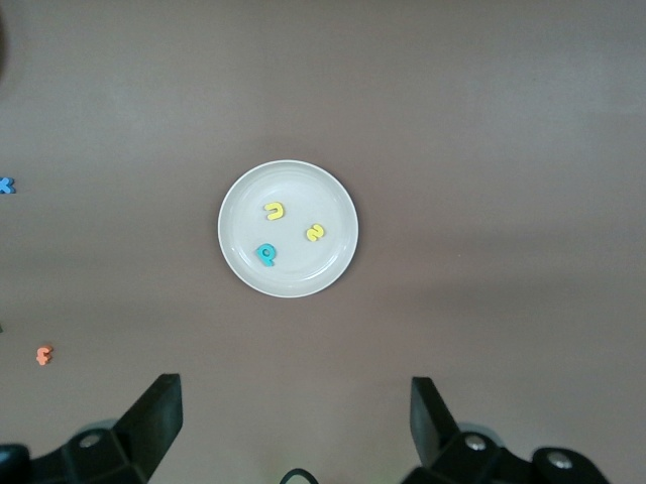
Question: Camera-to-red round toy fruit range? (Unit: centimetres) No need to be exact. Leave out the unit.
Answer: not in the image

Question: closer one? the surface at x=488, y=448 / the beige plate
Answer: surface at x=488, y=448

